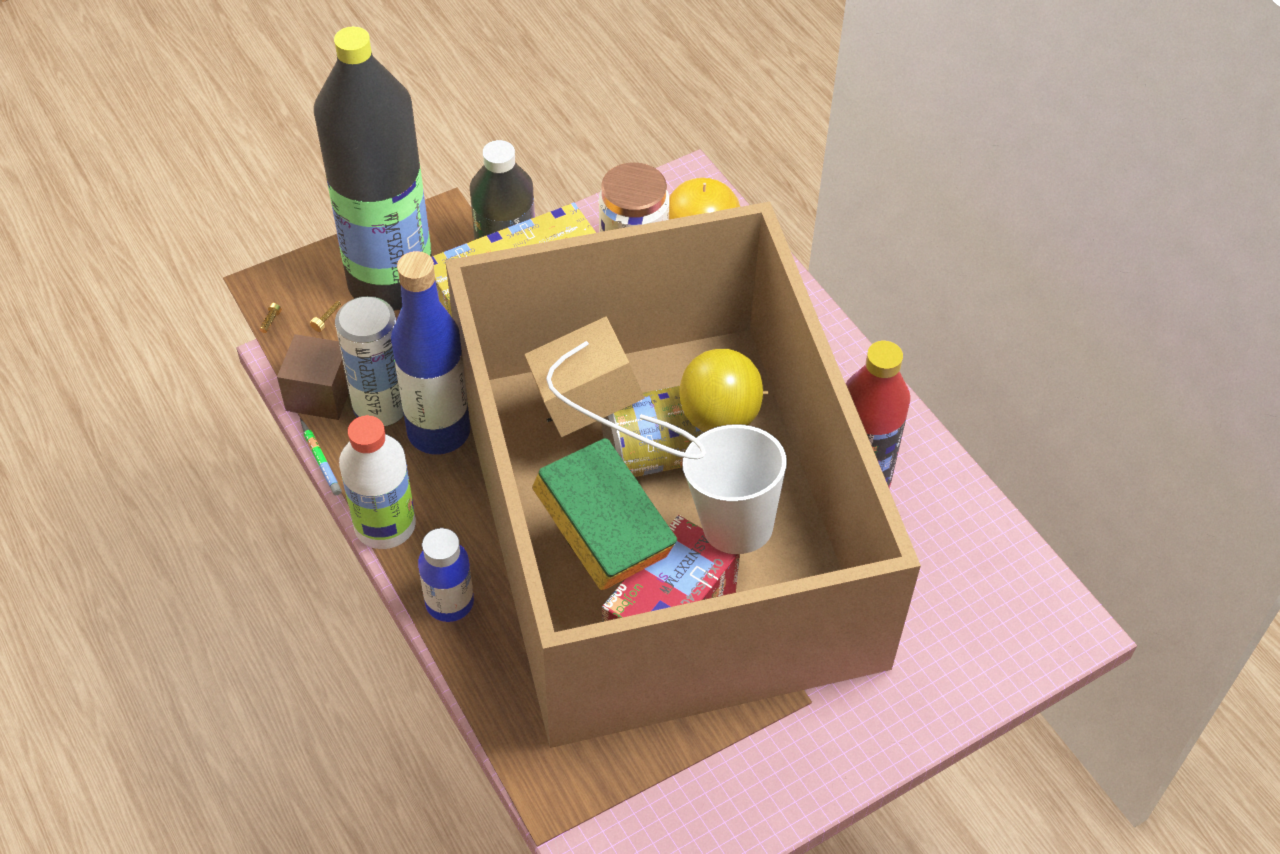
depth of the bolt @ <270, 317>:
1.66 m
depth of the sponge @ <604, 513>:
1.39 m
depth of the pen @ <321, 460>:
1.56 m
depth of pixel <98, 810>:
2.00 m
depth of the bottle @ <377, 485>:
1.43 m
depth of pixel <426, 183>:
2.62 m
